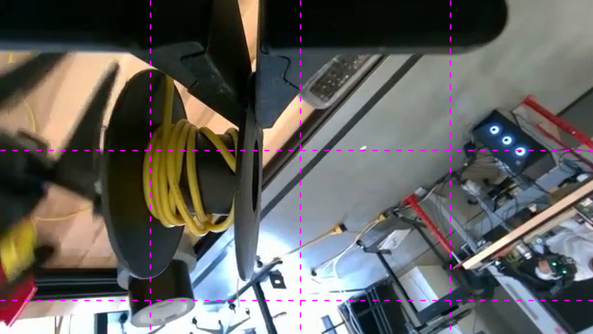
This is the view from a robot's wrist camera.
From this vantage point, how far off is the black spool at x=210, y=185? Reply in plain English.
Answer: Close to 11.5 cm.
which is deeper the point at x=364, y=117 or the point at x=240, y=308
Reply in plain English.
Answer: The point at x=240, y=308 is further away.
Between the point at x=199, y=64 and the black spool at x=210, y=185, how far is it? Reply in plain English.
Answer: My estimate is 6.1 cm.
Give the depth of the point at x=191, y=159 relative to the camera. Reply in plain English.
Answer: That's 11.1 cm.
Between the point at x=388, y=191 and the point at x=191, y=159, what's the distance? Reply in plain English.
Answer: Estimated: 265.5 cm.
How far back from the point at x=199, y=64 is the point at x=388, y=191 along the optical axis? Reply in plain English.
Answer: Depth difference is 256.9 cm.
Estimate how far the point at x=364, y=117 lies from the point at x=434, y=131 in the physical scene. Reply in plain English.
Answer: About 73.4 cm apart.
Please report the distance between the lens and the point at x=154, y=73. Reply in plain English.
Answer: Looks like 10.9 cm.
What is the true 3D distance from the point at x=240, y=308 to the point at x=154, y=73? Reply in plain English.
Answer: My estimate is 335.7 cm.
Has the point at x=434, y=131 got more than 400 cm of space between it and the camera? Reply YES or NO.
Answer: NO.
